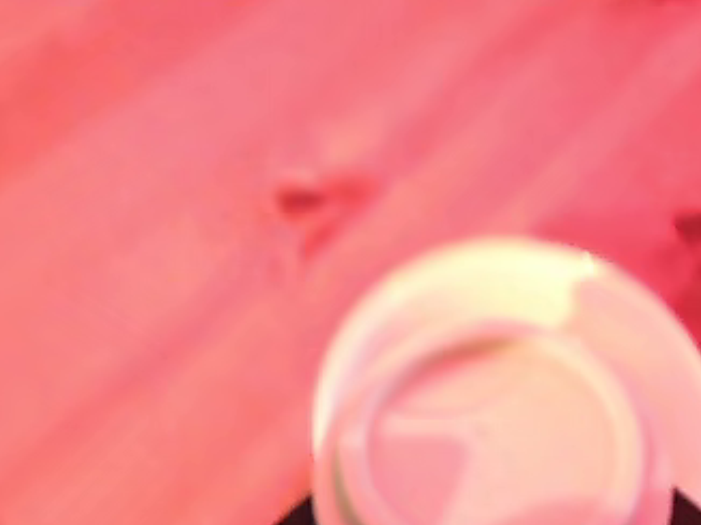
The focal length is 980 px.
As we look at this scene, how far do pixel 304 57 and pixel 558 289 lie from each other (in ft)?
0.552

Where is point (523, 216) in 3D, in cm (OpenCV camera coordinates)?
(5.5, -1.5, 30.8)

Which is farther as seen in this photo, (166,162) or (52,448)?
(166,162)

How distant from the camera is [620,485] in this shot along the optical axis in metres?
0.092

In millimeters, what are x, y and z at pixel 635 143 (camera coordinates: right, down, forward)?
(95, -40, 318)

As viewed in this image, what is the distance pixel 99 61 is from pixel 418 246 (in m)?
0.136

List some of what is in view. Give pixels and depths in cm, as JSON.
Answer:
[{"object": "capsule", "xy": [508, 452], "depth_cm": 9.5}, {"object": "bench planks", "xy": [80, 162], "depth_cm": 33.3}]

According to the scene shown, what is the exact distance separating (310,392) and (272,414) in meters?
0.012

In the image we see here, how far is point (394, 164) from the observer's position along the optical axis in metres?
0.323

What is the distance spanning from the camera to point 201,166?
0.329 m

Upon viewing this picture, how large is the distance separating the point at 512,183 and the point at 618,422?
224mm

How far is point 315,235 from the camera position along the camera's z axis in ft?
1.023

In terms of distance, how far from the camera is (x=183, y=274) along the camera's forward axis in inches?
12.17

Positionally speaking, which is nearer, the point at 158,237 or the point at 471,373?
the point at 471,373

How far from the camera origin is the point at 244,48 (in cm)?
35.3

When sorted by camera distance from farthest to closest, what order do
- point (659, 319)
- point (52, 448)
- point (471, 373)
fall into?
1. point (52, 448)
2. point (659, 319)
3. point (471, 373)

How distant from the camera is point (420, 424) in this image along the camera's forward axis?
0.323ft

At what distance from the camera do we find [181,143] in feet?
1.095
